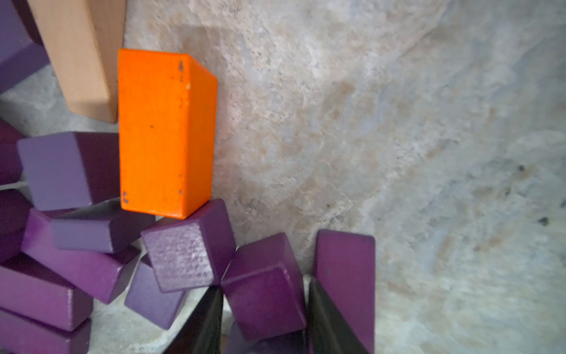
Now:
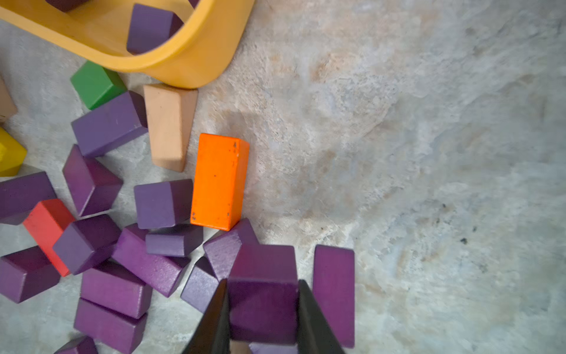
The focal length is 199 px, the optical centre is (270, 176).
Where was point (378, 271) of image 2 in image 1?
[408, 265]
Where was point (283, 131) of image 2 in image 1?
[269, 50]
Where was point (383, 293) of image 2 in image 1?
[413, 295]
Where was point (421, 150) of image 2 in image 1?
[496, 77]
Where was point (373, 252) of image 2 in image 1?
[403, 238]
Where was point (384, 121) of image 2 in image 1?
[439, 27]
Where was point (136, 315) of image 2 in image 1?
[68, 327]
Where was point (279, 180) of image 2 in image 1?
[264, 132]
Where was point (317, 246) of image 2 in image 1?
[320, 231]
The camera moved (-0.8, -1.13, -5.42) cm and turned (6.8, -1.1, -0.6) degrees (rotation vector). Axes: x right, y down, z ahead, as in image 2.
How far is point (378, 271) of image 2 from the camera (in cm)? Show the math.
Same point in image 1: (408, 265)
Lens distortion: small, but non-square pixels can throw off triangulation
Estimated depth ≈ 15.2 cm
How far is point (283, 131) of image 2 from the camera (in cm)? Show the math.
Same point in image 1: (269, 50)
Lens distortion: small, but non-square pixels can throw off triangulation
Estimated depth ≈ 15.4 cm
